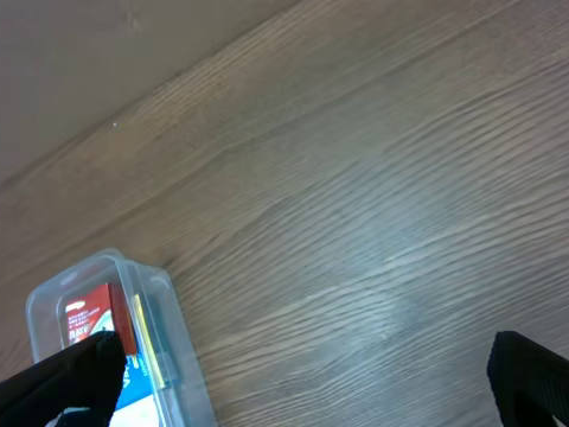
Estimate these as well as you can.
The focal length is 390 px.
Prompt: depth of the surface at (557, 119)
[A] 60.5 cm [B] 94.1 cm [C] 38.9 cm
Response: [C]

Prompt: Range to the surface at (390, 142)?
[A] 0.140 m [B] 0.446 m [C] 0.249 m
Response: [B]

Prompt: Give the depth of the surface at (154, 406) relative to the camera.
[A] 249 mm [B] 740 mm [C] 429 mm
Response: [C]

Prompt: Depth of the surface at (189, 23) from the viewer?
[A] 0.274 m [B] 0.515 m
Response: [B]

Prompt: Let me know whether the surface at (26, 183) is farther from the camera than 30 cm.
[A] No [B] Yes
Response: [B]

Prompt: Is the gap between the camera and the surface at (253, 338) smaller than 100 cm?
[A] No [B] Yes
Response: [B]

